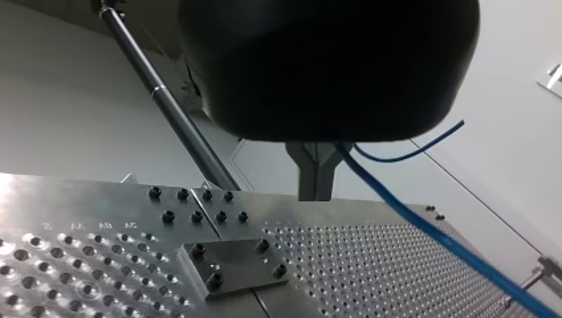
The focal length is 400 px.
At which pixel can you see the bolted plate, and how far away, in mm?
[236, 264], 340 mm

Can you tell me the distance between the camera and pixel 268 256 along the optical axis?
381mm

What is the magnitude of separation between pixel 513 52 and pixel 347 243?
1298mm

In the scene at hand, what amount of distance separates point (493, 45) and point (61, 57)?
1.890 m

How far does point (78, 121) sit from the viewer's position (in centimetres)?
162.1

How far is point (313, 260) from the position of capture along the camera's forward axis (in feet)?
1.424

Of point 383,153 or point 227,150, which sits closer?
point 383,153

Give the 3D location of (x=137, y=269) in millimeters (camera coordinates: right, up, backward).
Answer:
(-103, -68, -279)

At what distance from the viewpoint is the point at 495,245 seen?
125.8 cm

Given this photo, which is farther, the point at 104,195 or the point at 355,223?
the point at 355,223

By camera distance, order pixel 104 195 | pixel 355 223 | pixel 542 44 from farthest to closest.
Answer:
pixel 542 44 > pixel 355 223 > pixel 104 195

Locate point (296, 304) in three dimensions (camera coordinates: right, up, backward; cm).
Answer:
(0.9, -11.7, -35.6)

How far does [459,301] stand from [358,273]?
22.1 centimetres

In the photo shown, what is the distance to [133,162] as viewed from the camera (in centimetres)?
162.9

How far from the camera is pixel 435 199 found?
1386 mm

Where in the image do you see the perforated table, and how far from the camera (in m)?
[370, 264], 0.510 m

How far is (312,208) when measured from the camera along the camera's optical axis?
538 mm

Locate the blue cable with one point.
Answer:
[430,232]

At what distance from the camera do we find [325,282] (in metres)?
0.414

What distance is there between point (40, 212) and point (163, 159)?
155.3 centimetres
